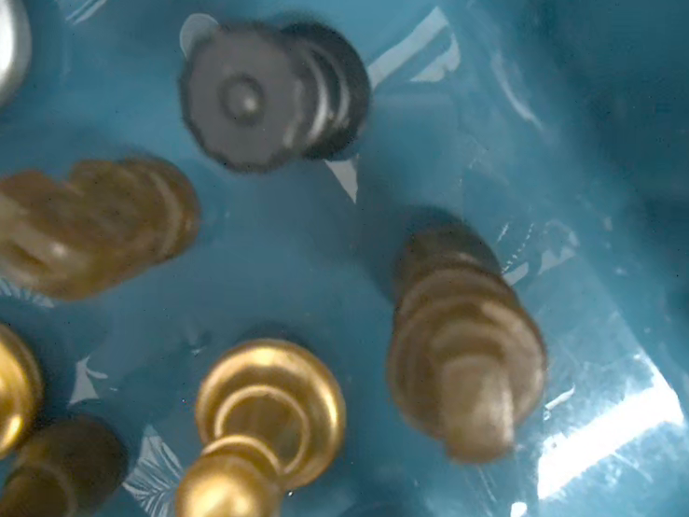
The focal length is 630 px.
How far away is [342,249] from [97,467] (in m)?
0.055

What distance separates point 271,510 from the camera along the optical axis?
78 millimetres

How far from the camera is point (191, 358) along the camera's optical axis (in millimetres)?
110

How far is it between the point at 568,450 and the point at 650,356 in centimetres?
2.1

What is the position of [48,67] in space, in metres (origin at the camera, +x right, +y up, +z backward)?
(-0.046, 0.027, -0.105)

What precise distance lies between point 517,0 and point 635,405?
0.209 feet

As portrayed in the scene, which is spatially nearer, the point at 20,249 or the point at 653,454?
the point at 20,249

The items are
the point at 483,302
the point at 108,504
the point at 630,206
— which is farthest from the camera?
the point at 108,504

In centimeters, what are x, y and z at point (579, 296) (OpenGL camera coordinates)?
(3.9, -0.6, -10.1)

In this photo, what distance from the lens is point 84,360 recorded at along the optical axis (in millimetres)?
112

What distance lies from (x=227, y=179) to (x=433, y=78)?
0.036 meters

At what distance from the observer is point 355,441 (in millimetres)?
109

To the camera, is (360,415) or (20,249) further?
(360,415)

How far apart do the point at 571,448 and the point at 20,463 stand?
9.3cm

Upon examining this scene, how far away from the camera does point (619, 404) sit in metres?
0.103

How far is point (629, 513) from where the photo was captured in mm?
105

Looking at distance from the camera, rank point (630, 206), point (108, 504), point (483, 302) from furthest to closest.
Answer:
point (108, 504) → point (630, 206) → point (483, 302)

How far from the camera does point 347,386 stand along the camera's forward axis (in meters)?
0.107

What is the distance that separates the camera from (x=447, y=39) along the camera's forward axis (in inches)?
3.83

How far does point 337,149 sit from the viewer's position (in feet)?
0.323

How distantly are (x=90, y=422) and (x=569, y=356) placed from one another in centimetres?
8.4

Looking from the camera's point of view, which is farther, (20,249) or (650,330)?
(650,330)

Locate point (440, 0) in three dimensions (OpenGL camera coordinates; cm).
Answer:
(1.5, 3.5, -9.6)
